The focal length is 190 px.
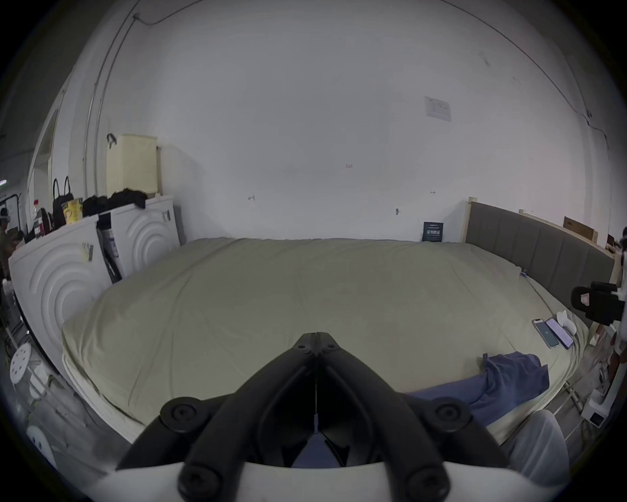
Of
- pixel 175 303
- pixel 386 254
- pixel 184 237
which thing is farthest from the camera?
pixel 184 237

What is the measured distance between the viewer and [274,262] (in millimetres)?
834

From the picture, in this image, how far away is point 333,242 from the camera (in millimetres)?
1105

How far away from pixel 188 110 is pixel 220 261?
1265 millimetres

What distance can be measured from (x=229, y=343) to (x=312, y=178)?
41.36 inches

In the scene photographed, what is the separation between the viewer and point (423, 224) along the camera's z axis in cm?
121.7

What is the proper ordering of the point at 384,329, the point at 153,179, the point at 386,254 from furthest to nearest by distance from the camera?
the point at 153,179, the point at 386,254, the point at 384,329

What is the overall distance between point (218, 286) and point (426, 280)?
780 millimetres

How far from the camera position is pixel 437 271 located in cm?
71.3

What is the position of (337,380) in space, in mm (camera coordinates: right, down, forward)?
(10, 56, 70)

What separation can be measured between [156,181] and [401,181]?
1809 mm

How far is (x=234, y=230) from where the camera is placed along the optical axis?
1310mm

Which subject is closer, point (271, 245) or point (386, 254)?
point (386, 254)

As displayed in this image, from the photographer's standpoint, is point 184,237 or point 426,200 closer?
point 426,200

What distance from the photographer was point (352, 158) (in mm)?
1105

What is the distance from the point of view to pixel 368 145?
1.068 m

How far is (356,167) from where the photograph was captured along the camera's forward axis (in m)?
1.124

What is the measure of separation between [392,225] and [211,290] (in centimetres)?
114.8

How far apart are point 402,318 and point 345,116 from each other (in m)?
1.179

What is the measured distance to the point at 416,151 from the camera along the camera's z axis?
1051mm

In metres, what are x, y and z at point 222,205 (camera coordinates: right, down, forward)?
(-0.654, -0.331, 1.249)

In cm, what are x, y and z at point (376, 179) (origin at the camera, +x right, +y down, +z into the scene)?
(41.0, -46.3, 114.2)

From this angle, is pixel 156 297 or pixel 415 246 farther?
pixel 415 246
